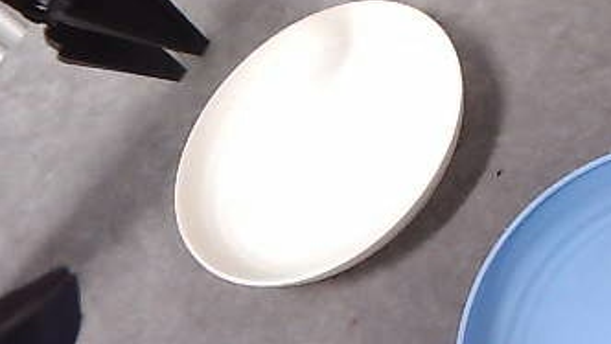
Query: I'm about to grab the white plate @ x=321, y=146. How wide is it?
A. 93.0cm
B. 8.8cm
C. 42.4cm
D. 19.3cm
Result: D
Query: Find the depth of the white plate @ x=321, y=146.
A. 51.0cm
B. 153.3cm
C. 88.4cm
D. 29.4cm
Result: A
